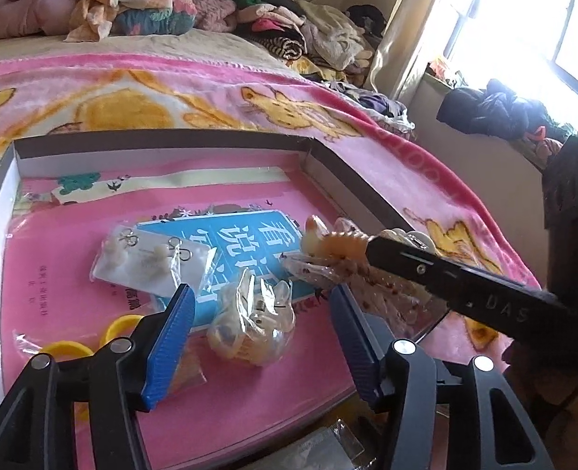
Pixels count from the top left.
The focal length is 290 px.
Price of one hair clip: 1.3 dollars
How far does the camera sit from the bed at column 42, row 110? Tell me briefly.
The camera is 228 mm from the bed at column 42, row 110.
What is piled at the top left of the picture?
Clothes or fabric
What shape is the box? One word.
Rectangular
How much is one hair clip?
1.3 dollars
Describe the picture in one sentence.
A gripper with black and blue fingers reaches into a pink-lined box of small accessories, with a patterned pink cloth and piles of clothes behind it.
